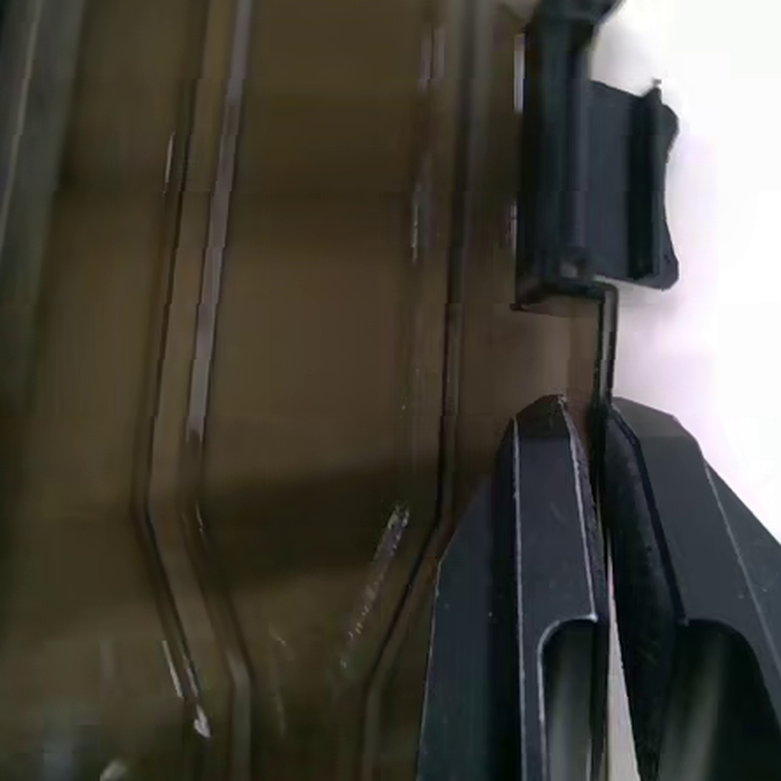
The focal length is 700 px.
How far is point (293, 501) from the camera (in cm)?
9.4
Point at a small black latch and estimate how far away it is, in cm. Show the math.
Pixel: (595, 141)
Edge pixels: (523, 143), (671, 143)
Size in pixels = 671 - 523 = 148 px
Actual size ≈ 2.4 cm
Distance = focal length · actual size / size in pixels = 700 · 2.4 / 148 = 11.4 cm
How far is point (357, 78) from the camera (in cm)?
10.8
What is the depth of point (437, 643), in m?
0.061
